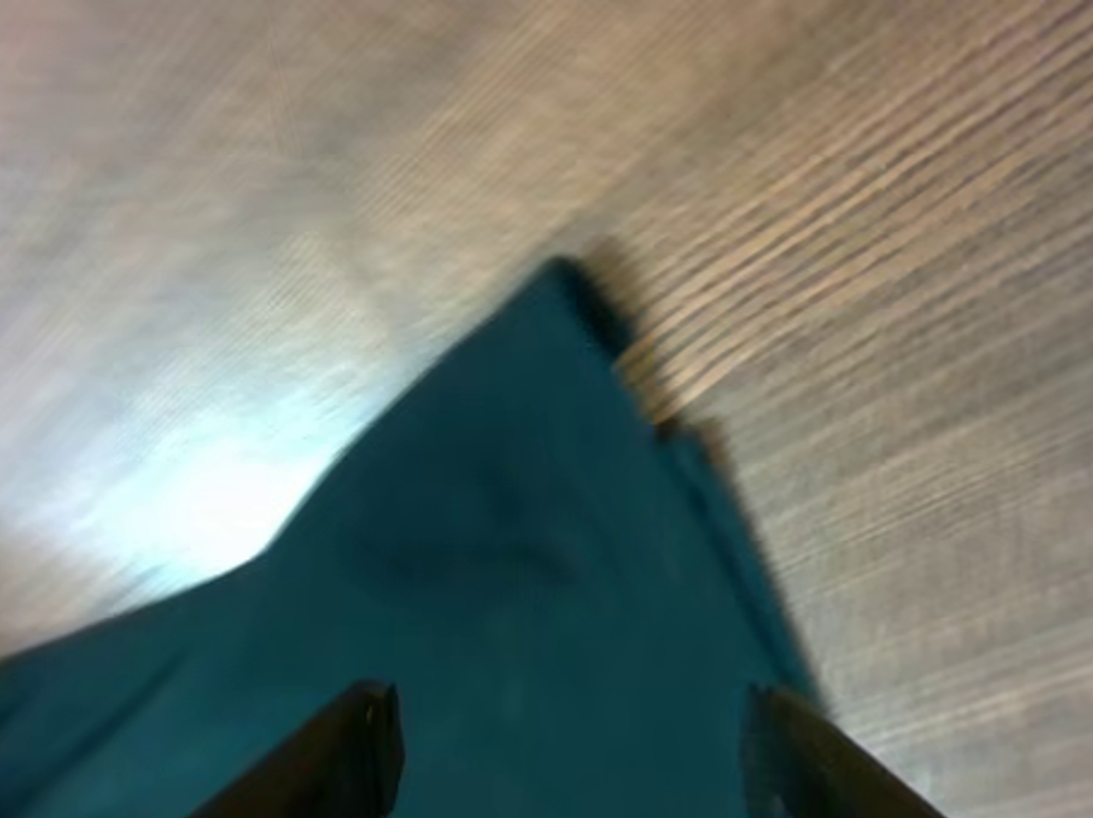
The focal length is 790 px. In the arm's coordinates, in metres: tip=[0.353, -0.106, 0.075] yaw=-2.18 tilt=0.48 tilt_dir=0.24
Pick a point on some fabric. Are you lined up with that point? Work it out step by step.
Fabric: pixel (510, 565)
Spot straight below the gripper: (713, 546)
Error right in the picture ~ -0.051 m
Error up in the picture ~ -0.010 m
Picture right, in the arm's axes = (cos(yaw), sin(yaw)) = (cos(-2.18), sin(-2.18)) = (-0.572, -0.820)
Picture up, in the arm's axes = (-sin(yaw), cos(yaw)) = (0.820, -0.572)
Move = error right * picture right + error up * picture up = -0.051 * (-0.572, -0.820) + (-0.010) * (0.820, -0.572) = (0.021, 0.048) m
Target = tip + move = (0.353, -0.106) + (0.021, 0.048) = (0.374, -0.058) m
Length of the move = sqrt(0.021**2 + 0.048**2) = 0.052 m
Lined up (within 0.02 m)? 0.052 >= 0.02, so no
